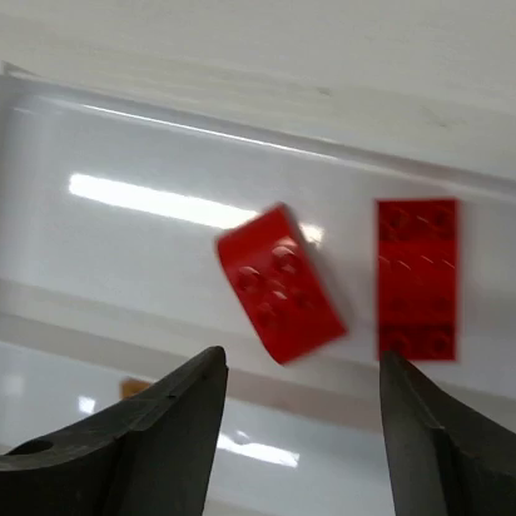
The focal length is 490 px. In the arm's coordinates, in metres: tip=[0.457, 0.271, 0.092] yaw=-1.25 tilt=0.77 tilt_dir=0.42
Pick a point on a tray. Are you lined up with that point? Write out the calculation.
Tray: pixel (97, 263)
Where the gripper would land if it went straight down: (318, 332)
Error right in the image ≈ -0.099 m
Error up in the image ≈ 0.028 m
Image right, in the arm's axes = (cos(yaw), sin(yaw)) = (cos(-1.25), sin(-1.25)) = (0.315, -0.949)
Image up, in the arm's axes = (-sin(yaw), cos(yaw)) = (0.949, 0.315)
Move = error right × image right + error up × image up = -0.099 × (0.315, -0.949) + 0.028 × (0.949, 0.315) = (-0.005, 0.103) m
Goal = tip + move = (0.457, 0.271) + (-0.005, 0.103) = (0.452, 0.374) m
Length of the move = √((-0.005)² + 0.103²) = 0.103 m
Lined up (within 0.02 m)? 0.103 ≥ 0.02, so no
